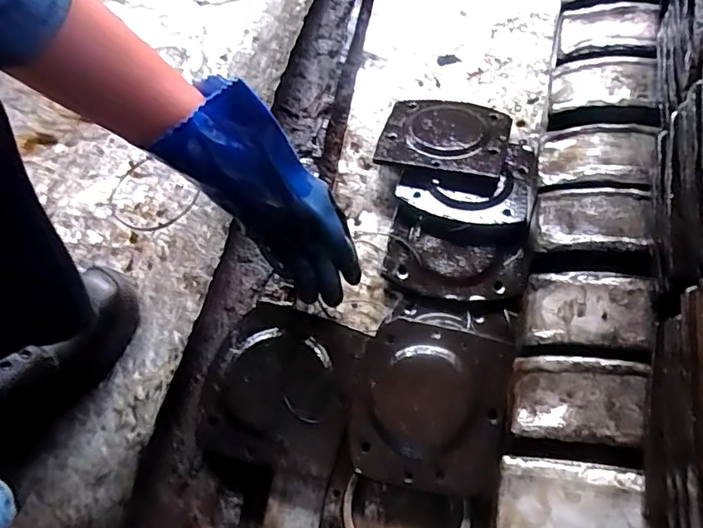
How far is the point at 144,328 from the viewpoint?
0.626m

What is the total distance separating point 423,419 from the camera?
516 millimetres

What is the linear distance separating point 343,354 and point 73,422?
28.1 centimetres

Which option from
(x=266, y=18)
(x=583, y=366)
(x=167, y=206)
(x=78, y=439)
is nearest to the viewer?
(x=583, y=366)

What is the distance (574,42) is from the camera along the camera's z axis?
0.539 metres

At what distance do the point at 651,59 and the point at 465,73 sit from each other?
31.6cm

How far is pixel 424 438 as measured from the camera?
0.510 metres

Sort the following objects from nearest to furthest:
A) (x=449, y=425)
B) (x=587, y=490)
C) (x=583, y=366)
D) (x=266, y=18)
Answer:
(x=587, y=490)
(x=583, y=366)
(x=449, y=425)
(x=266, y=18)

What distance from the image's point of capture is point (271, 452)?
543 millimetres

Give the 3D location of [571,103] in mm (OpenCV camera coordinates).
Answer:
(214, -156, 506)

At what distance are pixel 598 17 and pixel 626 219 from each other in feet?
0.817

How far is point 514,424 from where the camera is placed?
1.291 ft

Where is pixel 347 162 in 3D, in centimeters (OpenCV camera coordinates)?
(-0.3, -12.9, 70.0)

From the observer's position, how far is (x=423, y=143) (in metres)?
0.665

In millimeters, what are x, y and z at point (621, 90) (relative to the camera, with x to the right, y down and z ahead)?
(255, -163, 484)

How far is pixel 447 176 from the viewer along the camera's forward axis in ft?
2.094

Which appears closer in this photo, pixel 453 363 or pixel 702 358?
pixel 702 358

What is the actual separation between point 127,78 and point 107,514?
0.377m

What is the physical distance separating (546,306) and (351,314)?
0.810ft

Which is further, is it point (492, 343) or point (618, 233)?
point (492, 343)

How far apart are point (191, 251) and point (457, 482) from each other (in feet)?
1.273

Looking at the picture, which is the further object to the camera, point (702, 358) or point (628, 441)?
point (628, 441)

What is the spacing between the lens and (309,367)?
1.887ft
